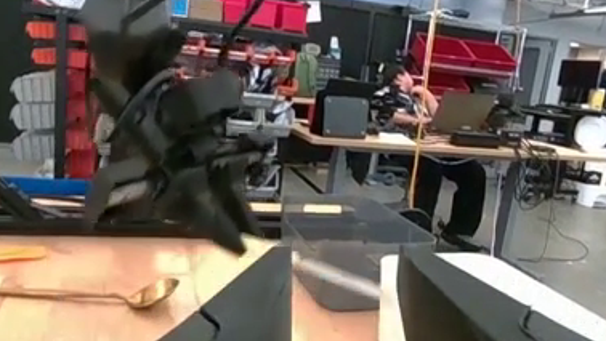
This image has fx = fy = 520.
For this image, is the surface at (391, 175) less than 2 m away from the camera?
no
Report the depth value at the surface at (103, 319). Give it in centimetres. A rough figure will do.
about 49 cm
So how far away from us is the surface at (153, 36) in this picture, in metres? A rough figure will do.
about 0.39 m
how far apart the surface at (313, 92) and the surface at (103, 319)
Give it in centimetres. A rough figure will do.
about 237 cm
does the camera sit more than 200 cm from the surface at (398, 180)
yes
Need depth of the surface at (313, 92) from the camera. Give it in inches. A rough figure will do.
about 109 in
